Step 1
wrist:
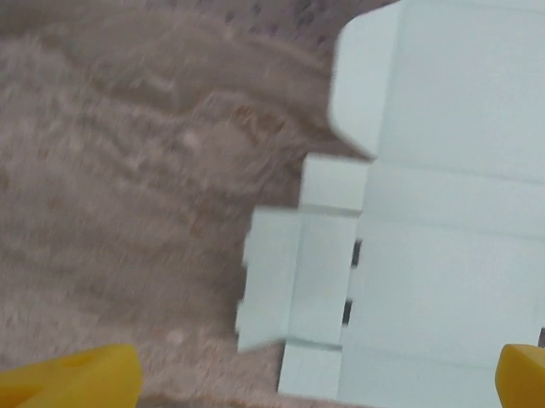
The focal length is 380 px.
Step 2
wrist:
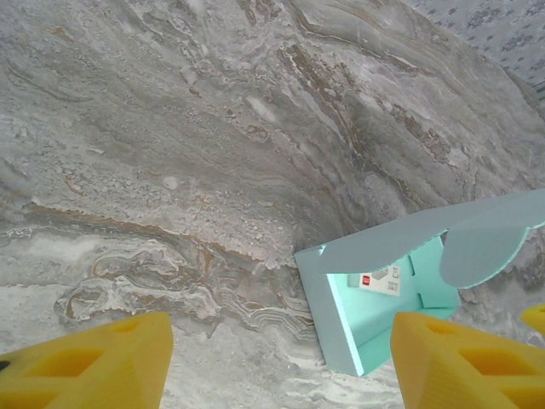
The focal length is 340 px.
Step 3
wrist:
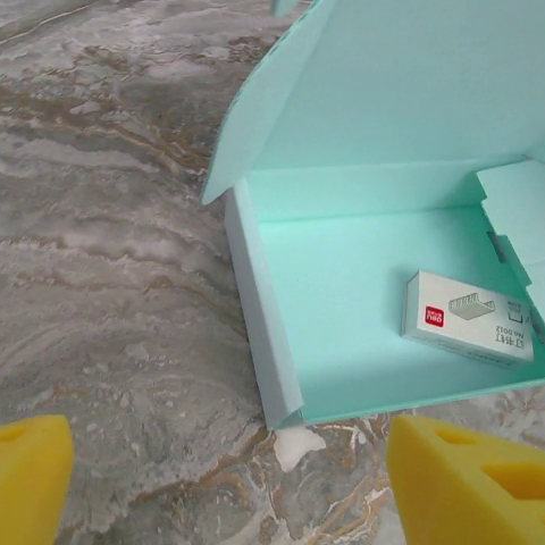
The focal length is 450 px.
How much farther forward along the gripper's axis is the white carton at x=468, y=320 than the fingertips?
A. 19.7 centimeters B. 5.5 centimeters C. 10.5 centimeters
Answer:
C. 10.5 centimeters
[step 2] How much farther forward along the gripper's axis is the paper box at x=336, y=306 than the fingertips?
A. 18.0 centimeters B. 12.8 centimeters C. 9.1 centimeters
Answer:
B. 12.8 centimeters
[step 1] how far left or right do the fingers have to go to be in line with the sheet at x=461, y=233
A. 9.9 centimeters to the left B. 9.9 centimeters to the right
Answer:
B. 9.9 centimeters to the right
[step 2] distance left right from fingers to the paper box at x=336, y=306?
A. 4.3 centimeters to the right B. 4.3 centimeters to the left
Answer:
A. 4.3 centimeters to the right
